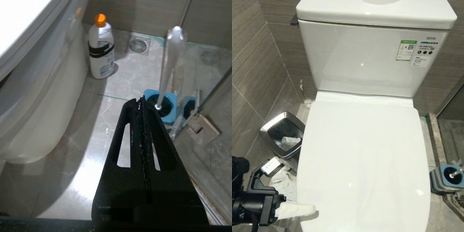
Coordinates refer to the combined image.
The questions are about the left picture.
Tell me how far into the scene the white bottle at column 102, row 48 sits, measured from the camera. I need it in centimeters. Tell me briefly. Looking through the camera, the white bottle at column 102, row 48 is about 66.1 cm away.
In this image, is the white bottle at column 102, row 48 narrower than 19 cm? Yes.
